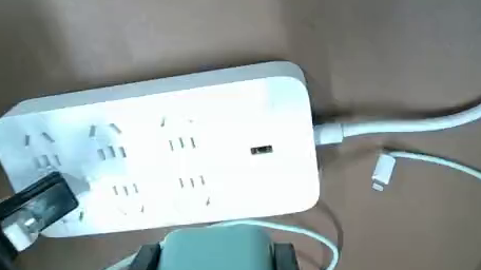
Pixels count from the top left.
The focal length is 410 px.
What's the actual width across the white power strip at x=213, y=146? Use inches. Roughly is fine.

Roughly 4 in.

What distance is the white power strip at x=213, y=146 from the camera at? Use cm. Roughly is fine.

I'd say 23 cm.

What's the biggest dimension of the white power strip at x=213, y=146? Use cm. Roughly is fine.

It's about 18 cm long.

